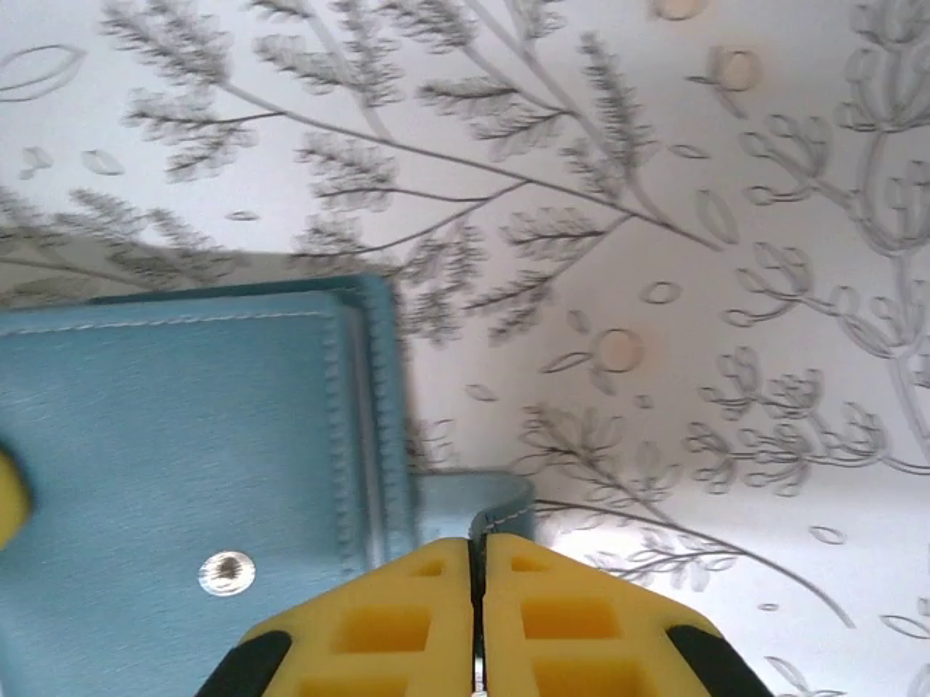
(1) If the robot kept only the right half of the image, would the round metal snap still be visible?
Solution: No
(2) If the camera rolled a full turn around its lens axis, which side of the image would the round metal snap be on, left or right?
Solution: Left
